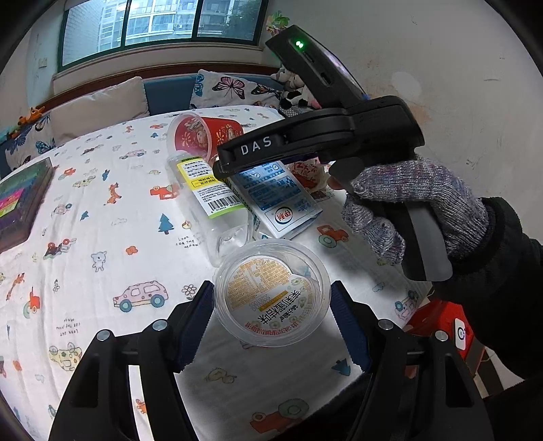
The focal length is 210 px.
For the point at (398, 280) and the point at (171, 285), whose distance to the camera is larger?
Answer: That's the point at (398, 280).
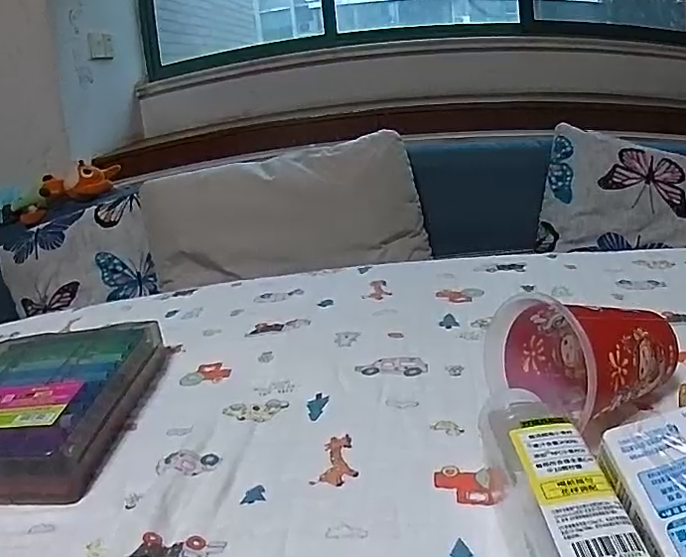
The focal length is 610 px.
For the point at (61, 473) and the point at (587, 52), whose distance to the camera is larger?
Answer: That's the point at (587, 52).
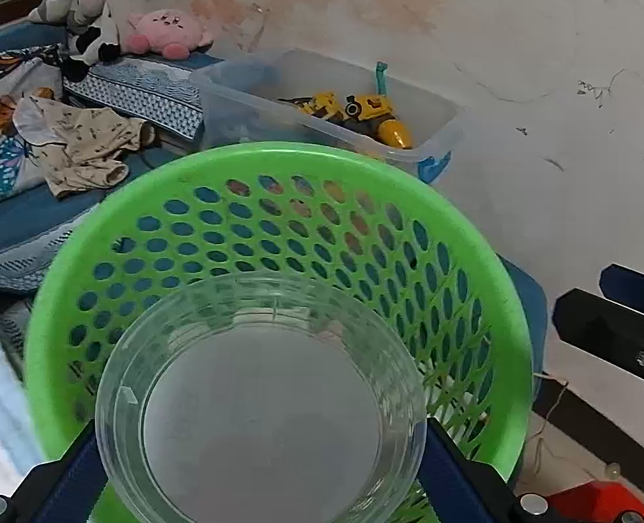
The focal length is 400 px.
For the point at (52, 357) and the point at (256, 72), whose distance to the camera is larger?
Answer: That's the point at (256, 72).
